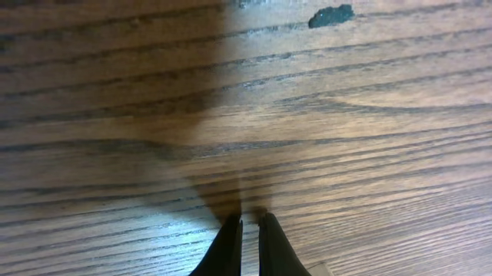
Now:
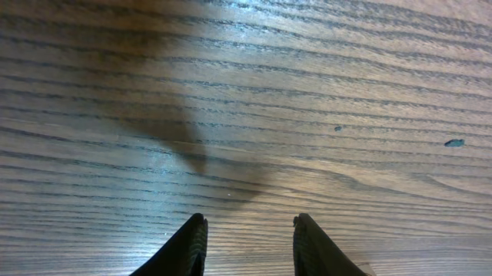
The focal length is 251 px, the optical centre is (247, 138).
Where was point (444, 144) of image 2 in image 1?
[307, 24]
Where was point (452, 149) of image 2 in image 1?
[335, 30]
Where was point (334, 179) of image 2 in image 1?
[108, 151]
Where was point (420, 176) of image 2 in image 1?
[304, 103]
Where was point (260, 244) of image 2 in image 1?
out of view
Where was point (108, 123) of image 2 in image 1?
out of view
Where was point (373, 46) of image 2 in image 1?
out of view
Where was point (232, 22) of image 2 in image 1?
out of view
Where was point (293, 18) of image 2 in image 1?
out of view
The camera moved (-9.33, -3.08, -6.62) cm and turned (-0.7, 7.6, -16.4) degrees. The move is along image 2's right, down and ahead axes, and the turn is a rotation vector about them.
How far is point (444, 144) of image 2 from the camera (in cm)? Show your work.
Same point in image 1: (307, 24)
Lens distortion: small
Without the rotation = (307, 24) rotated by (0.7, -7.6, 16.4) degrees = (302, 40)
Parallax in x = 302 - 444 = -142 px
Pixels from centre = 302 - 247 = 55 px
Depth = (focal length * move right - pixels from centre * move ahead) / parallax = (251 * (-9.33) - 55 * (-6.62)) / (-142) = (-2341.83 - (-364.1)) / (-142) = -1977.73 / (-142) = 13.9 cm
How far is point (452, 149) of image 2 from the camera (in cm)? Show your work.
Same point in image 1: (335, 30)
Lens distortion: small
Without the rotation = (335, 30) rotated by (0.7, -7.6, 16.4) degrees = (326, 55)
Parallax in x = 326 - 452 = -126 px
Pixels from centre = 326 - 247 = 79 px
Depth = (focal length * move right - pixels from centre * move ahead) / parallax = (251 * (-9.33) - 79 * (-6.62)) / (-126) = (-2341.83 - (-522.98)) / (-126) = -1818.85 / (-126) = 14.4 cm
